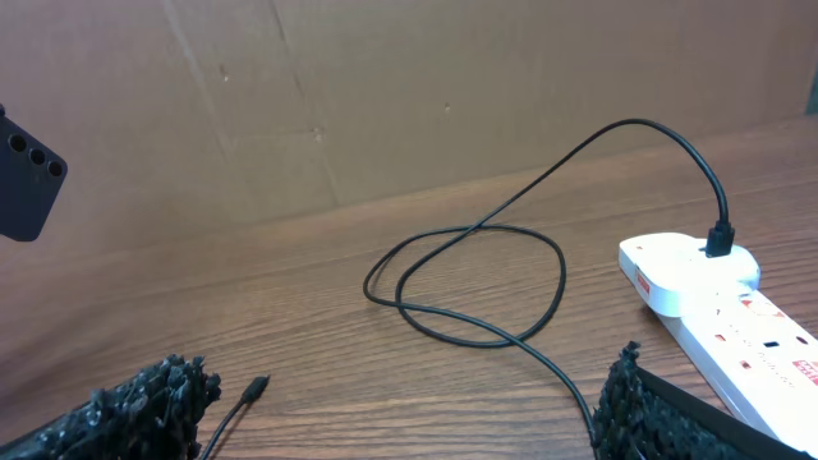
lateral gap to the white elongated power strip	20.8 cm to the right
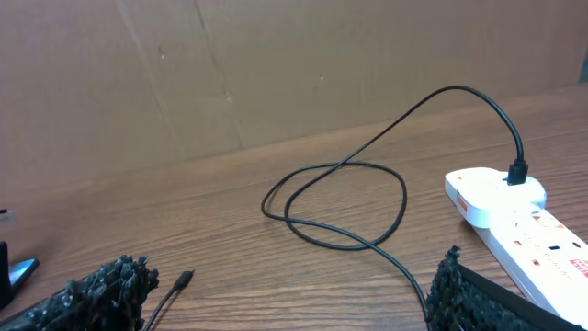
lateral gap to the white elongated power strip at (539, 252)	20.8 cm to the right
